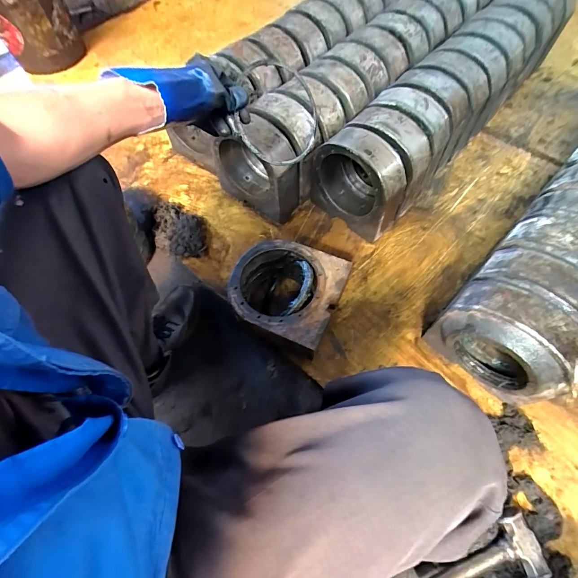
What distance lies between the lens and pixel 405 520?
9.94 inches

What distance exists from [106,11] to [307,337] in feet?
6.308

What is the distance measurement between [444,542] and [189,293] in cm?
68.5

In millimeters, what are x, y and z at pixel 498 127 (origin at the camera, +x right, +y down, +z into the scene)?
(692, -535, 1128)

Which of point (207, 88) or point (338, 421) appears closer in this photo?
point (338, 421)

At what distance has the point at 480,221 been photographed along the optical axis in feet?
3.102

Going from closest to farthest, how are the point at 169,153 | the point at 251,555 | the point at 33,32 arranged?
the point at 251,555 < the point at 169,153 < the point at 33,32

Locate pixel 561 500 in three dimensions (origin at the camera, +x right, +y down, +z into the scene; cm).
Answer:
(52.2, 40.5, 65.4)

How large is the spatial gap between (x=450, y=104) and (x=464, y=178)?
25.8cm

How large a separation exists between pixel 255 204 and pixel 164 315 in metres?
0.407

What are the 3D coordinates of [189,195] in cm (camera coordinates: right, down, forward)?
(-30.6, -28.7, 104.4)

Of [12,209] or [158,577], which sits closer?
[158,577]

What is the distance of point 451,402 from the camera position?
275 millimetres

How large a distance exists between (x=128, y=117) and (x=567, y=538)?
100.8 cm

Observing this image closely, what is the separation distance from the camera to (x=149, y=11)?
1.472m

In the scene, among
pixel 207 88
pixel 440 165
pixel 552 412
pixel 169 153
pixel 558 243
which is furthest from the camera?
pixel 169 153

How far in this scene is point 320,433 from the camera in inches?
12.40

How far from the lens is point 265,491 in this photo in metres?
0.305

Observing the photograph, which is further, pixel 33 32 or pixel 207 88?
pixel 33 32

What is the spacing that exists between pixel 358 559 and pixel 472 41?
3.841 ft

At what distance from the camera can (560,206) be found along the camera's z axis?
0.686 metres

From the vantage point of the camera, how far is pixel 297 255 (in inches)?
31.60

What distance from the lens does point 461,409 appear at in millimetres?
274
